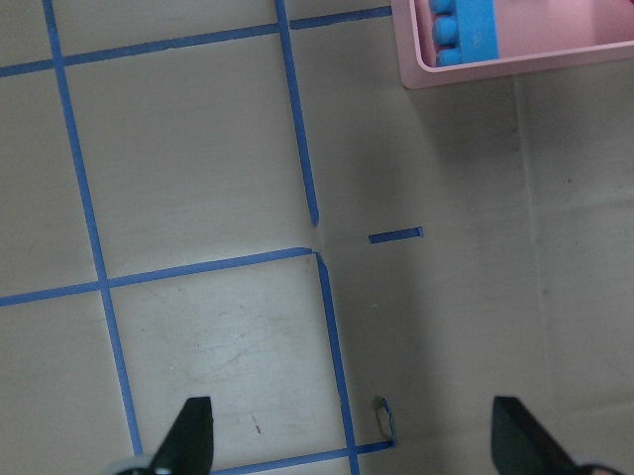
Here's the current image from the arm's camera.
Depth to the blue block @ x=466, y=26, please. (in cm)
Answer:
I'd estimate 45.8 cm.
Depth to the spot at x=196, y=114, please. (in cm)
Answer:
I'd estimate 49.1 cm.
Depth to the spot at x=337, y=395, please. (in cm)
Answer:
I'd estimate 52.3 cm.
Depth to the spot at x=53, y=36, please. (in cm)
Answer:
I'd estimate 47.9 cm.
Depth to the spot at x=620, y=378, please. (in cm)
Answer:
I'd estimate 53.1 cm.
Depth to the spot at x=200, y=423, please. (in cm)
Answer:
I'd estimate 13.1 cm.
